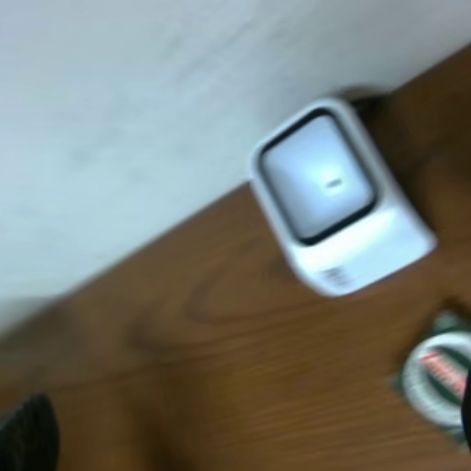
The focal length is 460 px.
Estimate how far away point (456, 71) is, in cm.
36.4
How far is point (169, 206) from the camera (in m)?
0.473
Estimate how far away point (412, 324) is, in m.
0.333
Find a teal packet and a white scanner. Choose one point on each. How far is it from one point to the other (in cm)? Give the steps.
Teal packet: pixel (458, 346), depth ≈ 31.0 cm
White scanner: pixel (352, 231), depth ≈ 30.7 cm
Gap across the image ≈ 10.6 cm
Depth gap = 31.0 - 30.7 = 0.3 cm
Total distance = sqrt(gap across the image^2 + depth gap^2) = sqrt(10.6^2 + 0.3^2) = 10.6 cm
